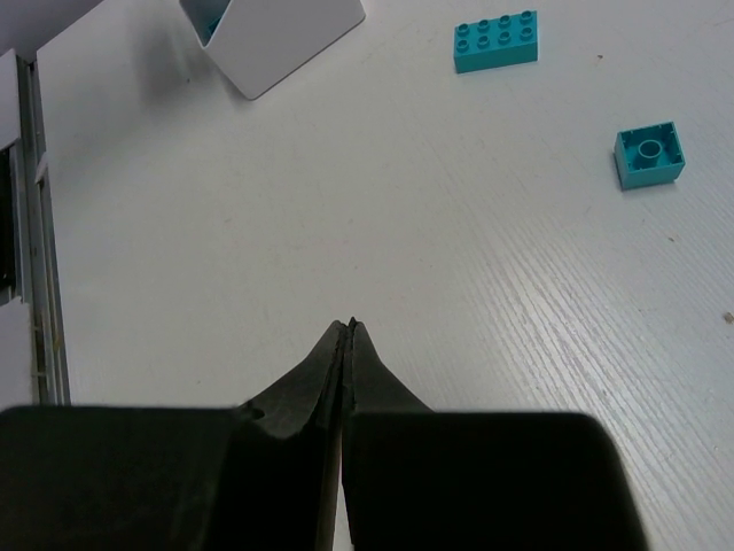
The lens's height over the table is 30.5 cm.
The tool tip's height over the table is 16.9 cm.
